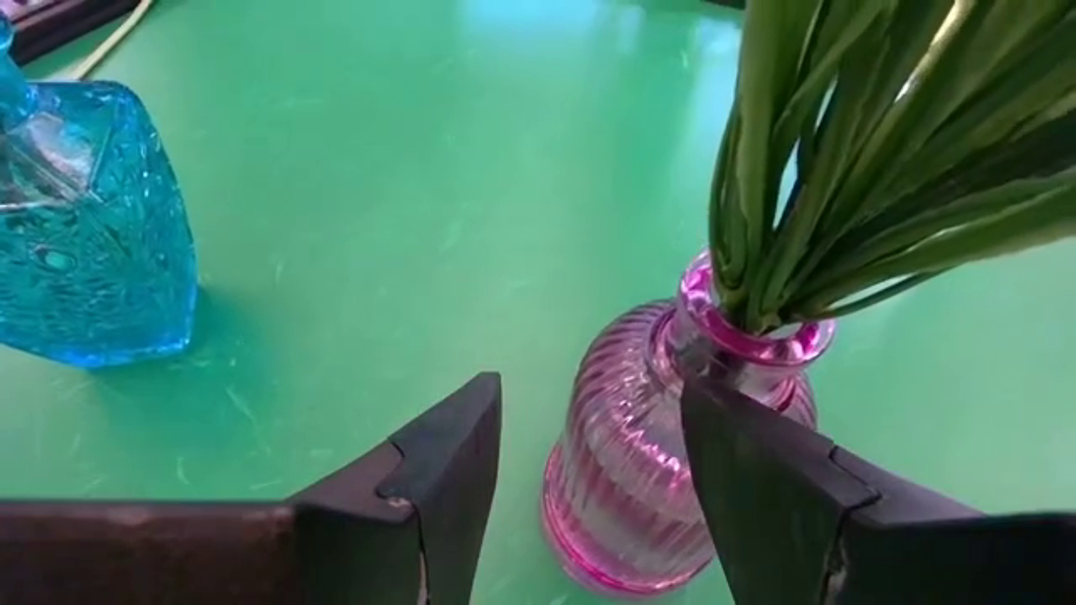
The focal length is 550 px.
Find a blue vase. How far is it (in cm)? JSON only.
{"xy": [98, 276], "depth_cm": 17.8}
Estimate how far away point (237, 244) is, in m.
0.275
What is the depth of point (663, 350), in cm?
12.3
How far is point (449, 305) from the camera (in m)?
0.263
